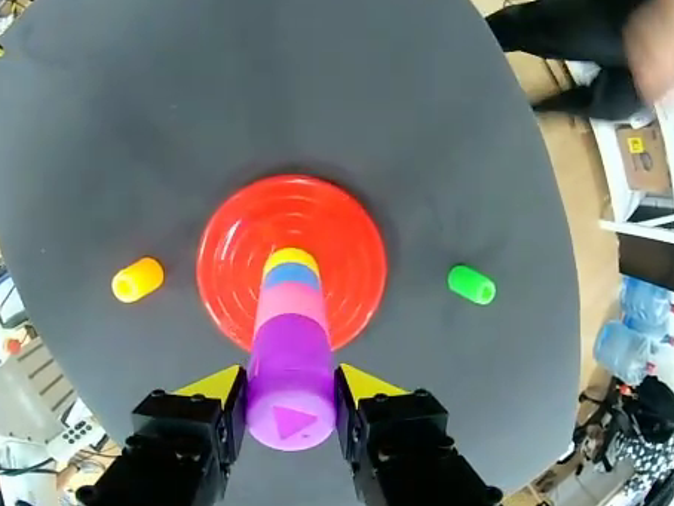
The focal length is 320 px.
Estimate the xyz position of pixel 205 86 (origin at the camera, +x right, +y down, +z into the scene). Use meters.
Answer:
(-0.119, -0.158, 0.246)

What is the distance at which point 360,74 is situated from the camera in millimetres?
263

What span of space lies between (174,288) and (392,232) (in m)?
0.217

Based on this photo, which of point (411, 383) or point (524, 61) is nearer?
point (411, 383)

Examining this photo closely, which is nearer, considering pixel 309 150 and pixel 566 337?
pixel 309 150

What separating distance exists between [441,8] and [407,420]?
378 millimetres

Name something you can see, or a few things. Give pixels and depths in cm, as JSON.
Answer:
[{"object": "purple cylinder", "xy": [287, 388], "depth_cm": 10.1}, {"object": "green cylinder", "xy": [471, 282], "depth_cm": 27.8}, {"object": "orange cylinder", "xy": [137, 279], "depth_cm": 22.5}]

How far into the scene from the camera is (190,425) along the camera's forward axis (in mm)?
70

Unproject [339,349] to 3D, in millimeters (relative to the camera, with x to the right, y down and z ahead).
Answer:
(3, 97, 307)

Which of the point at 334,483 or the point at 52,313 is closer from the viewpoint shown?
the point at 52,313

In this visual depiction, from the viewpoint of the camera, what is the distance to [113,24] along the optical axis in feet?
0.692

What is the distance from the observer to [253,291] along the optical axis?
0.860ft

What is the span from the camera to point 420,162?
284mm

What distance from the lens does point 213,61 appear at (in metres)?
0.242

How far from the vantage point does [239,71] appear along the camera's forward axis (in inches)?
9.77

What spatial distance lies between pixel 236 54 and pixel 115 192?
0.595 ft

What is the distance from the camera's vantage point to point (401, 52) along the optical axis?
26.2cm

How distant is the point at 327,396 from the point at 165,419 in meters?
0.057
